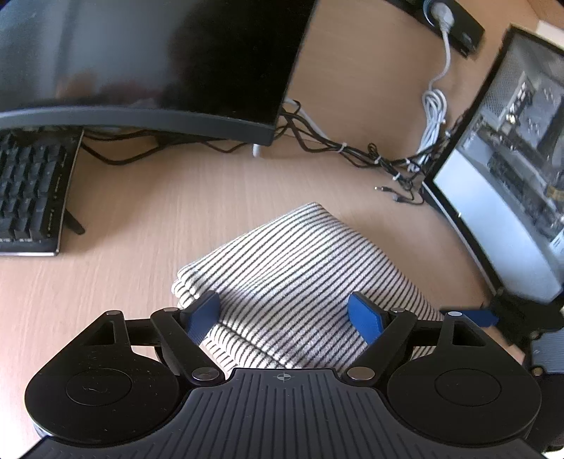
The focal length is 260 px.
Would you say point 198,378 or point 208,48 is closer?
point 198,378

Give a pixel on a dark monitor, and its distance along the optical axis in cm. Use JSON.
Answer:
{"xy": [141, 64], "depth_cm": 14.1}

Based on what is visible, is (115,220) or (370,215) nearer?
(115,220)

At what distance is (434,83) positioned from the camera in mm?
385

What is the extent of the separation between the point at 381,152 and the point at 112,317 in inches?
20.04

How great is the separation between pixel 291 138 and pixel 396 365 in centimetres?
41.4

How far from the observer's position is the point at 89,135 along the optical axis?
256 mm

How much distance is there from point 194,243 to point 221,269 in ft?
0.306

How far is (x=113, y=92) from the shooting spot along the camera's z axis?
147mm

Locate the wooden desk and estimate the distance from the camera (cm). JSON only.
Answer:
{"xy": [123, 282], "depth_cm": 17.0}

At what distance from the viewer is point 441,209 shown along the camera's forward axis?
1.396 ft

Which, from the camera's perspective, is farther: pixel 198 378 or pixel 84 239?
pixel 84 239

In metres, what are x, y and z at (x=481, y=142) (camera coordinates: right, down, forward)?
(0.340, -0.147, 0.356)

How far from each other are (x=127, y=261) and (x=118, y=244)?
0.85 inches

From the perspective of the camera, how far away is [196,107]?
176 millimetres

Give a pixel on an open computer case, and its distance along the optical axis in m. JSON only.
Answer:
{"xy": [511, 176], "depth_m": 0.297}

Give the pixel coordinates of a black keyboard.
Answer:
[31, 198]

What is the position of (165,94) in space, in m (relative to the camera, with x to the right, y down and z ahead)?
(-0.098, -0.099, 0.163)

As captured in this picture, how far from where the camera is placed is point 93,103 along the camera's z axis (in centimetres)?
14.5

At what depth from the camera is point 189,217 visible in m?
0.241

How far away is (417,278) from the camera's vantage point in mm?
288
